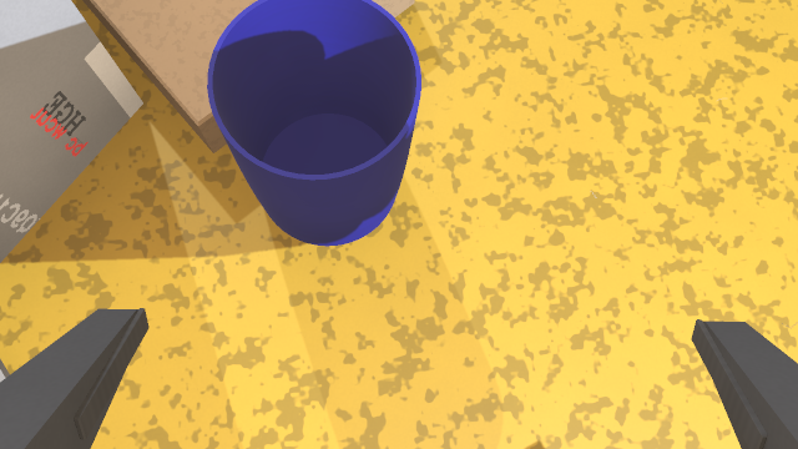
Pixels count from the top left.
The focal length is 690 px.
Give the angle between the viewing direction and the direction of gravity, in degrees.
15
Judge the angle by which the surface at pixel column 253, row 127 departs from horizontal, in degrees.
88
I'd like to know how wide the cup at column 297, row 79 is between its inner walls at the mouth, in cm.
4.3
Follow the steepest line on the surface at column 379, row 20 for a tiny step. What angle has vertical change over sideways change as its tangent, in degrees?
89
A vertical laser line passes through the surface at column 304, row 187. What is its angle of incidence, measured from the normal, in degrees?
90
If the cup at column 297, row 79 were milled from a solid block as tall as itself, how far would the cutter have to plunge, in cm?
6.2
